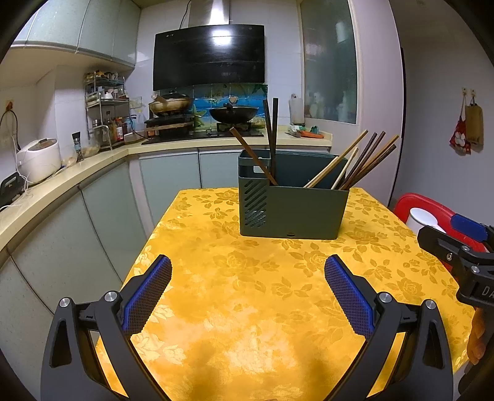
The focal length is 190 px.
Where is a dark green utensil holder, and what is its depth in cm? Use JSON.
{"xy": [287, 209], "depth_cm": 35.0}
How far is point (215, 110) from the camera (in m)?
1.057
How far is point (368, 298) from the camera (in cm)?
6.6
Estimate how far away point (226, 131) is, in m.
1.219
